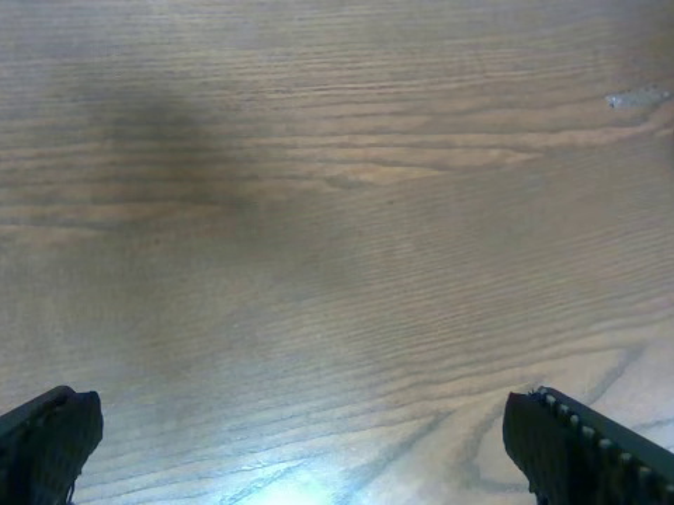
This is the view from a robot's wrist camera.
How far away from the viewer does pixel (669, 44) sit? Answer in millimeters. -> 514mm.
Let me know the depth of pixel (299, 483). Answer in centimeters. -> 29.6cm.
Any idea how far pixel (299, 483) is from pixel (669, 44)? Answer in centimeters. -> 57.9cm.
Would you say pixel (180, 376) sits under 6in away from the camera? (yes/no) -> No.
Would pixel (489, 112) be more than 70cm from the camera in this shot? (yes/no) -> No.
